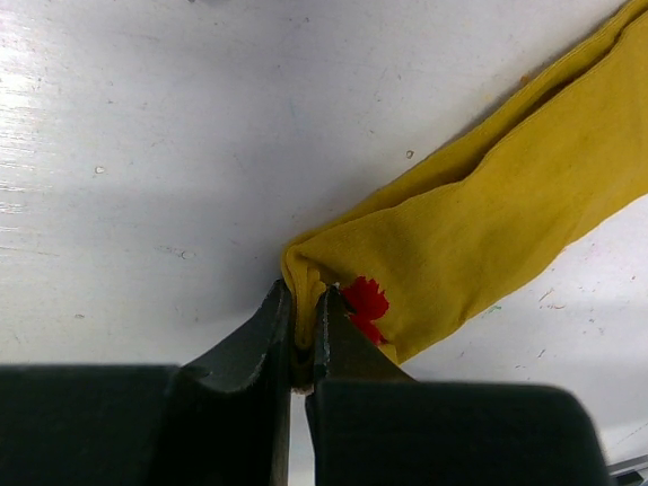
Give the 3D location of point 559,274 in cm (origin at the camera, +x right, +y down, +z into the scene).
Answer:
(11.1, 1.5, 20.7)

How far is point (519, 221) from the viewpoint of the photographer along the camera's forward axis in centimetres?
15.9

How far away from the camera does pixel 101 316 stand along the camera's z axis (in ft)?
0.44

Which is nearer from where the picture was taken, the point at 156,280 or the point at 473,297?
the point at 156,280

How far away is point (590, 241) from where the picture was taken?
0.658 feet

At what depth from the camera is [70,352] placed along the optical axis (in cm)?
13.7

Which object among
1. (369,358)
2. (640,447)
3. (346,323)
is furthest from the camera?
(640,447)

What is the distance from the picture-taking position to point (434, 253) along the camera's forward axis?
0.15 m

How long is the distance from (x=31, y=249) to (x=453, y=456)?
0.12 metres

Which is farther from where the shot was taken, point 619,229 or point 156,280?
point 619,229

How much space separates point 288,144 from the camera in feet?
0.40

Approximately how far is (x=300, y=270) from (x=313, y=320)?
32 mm

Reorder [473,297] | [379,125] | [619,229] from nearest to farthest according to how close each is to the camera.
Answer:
[379,125], [473,297], [619,229]

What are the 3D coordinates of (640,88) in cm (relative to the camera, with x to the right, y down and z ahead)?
(10.7, -5.2, 14.6)

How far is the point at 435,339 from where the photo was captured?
0.591ft

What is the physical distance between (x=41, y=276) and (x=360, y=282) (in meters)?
0.09

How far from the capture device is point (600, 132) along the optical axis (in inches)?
5.88

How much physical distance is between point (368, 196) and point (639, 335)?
248mm

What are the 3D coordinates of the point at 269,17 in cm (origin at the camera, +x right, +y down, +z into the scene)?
(-1.3, -5.3, 10.2)

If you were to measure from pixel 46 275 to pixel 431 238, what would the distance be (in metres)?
0.12

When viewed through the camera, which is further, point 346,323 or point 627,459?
point 627,459

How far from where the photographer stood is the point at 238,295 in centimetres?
14.7

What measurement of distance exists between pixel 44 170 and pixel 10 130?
11 millimetres
